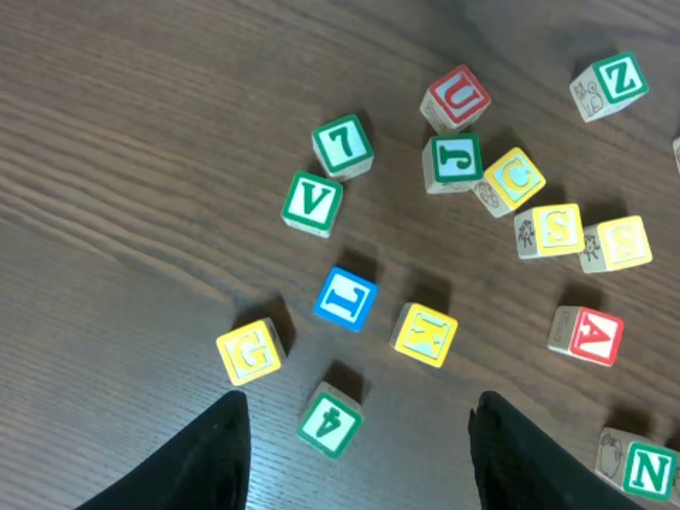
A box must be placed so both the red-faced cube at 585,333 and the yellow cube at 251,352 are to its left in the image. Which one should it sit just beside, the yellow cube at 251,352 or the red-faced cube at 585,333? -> The red-faced cube
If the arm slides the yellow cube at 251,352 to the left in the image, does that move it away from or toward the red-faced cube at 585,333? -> Away from
